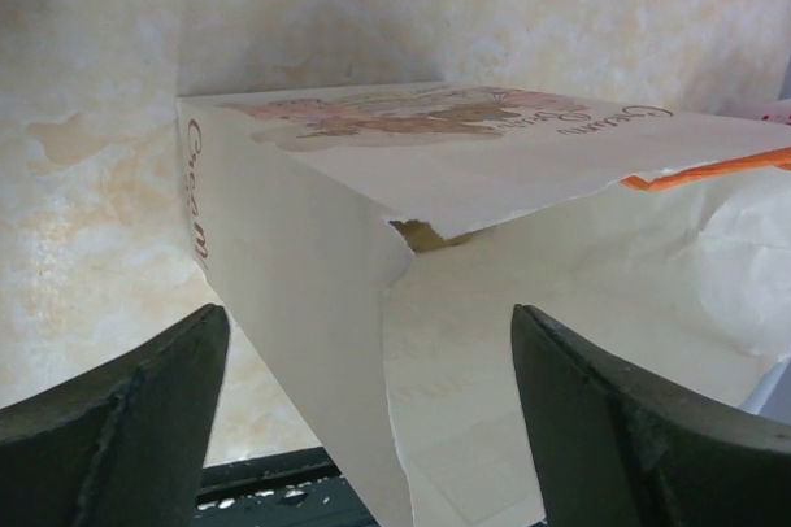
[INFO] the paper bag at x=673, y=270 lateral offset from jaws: right: 18 cm
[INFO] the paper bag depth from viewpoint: 33 cm
